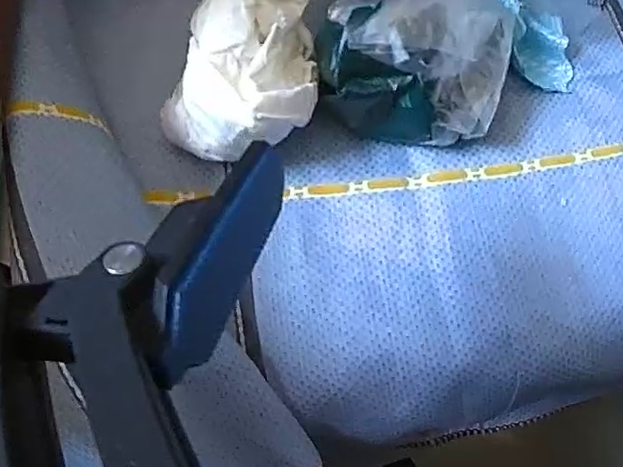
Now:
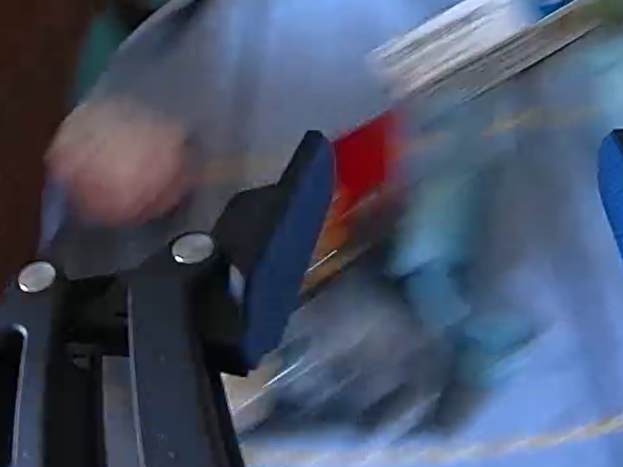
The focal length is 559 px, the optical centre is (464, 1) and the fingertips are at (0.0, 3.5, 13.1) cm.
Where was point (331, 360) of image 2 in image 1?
[402, 21]
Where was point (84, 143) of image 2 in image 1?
out of view
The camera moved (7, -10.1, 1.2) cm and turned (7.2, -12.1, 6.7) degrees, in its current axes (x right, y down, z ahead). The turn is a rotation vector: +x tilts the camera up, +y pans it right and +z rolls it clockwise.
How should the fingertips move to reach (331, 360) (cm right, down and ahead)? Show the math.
In image 1: (402, 21)
Lens distortion: too large to triangulate
Depth ≈ 16.4 cm
Right of the camera ≈ -4.7 cm
Down from the camera ≈ 12.7 cm
From the fingertips = (right, down, depth) − fingertips = (-4.7, 12.7, 16.4) − (0.0, 3.5, 13.1) = (-4.7, 9.2, 3.3) cm
If I closed now, would that point be between the fingertips? no
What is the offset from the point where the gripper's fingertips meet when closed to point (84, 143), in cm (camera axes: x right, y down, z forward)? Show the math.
In image 1: out of view, so can't triangulate
Depth ≈ 22.2 cm
Right of the camera ≈ -18.6 cm
Down from the camera ≈ 6.9 cm
From the fingertips = (right, down, depth) − fingertips = (-18.6, 6.9, 22.2) − (0.0, 3.5, 13.1) = (-18.6, 3.4, 9.1) cm
If I closed now, would that point be between the fingertips? no
